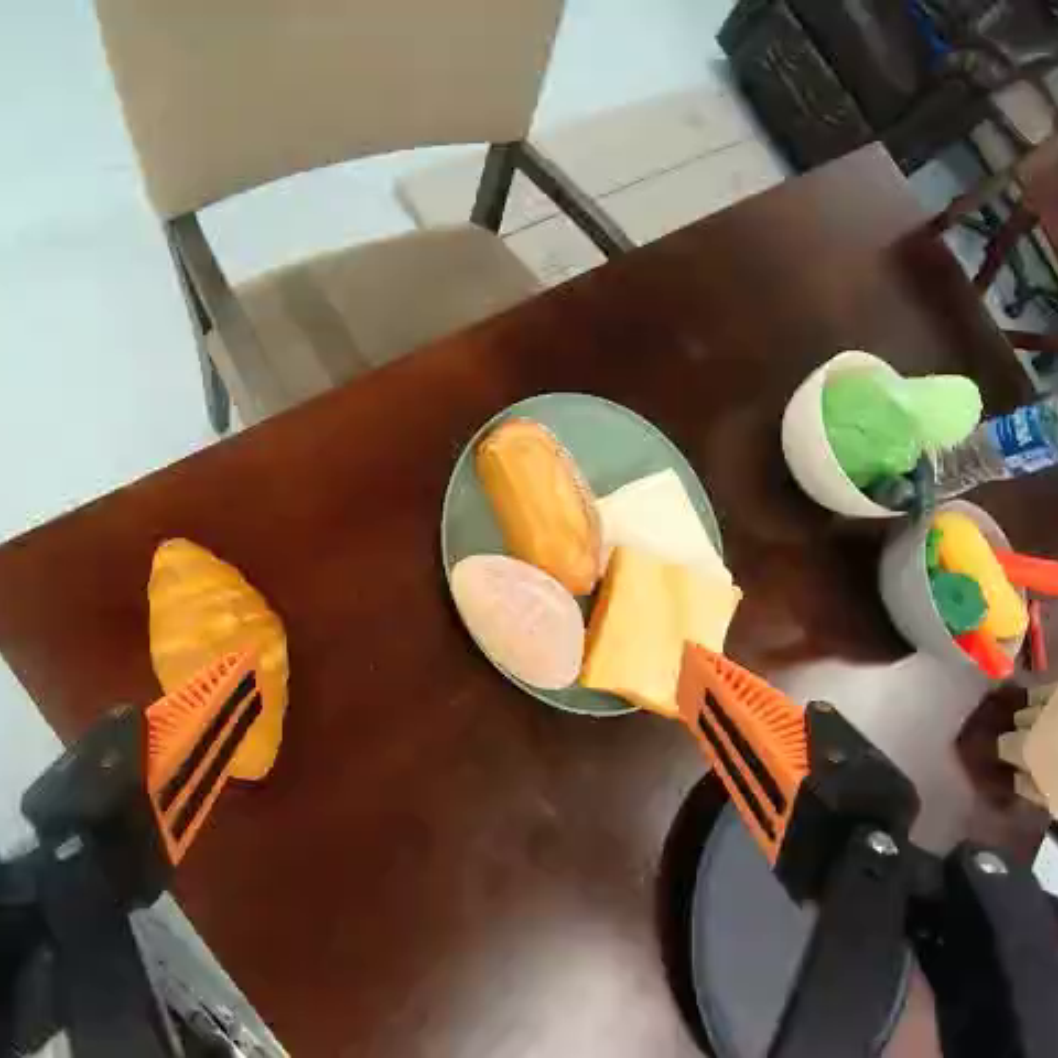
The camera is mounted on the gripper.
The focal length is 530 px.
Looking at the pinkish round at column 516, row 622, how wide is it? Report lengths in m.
0.068 m

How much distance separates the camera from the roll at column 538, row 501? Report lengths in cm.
36.4 cm

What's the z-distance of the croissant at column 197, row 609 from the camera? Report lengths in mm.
289 mm

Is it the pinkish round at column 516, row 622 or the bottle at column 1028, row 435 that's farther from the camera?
the bottle

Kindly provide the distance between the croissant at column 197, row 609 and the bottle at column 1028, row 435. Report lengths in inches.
29.1 in

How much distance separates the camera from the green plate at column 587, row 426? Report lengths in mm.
449 mm

